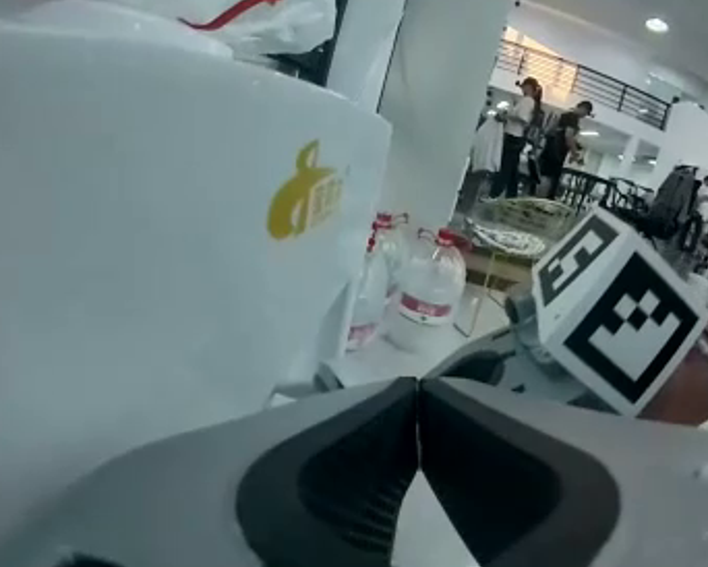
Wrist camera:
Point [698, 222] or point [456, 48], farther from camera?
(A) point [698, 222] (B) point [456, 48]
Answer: (A) point [698, 222]
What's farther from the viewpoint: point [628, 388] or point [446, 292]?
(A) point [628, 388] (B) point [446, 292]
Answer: (B) point [446, 292]
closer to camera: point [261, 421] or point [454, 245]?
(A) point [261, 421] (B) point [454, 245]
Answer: (A) point [261, 421]
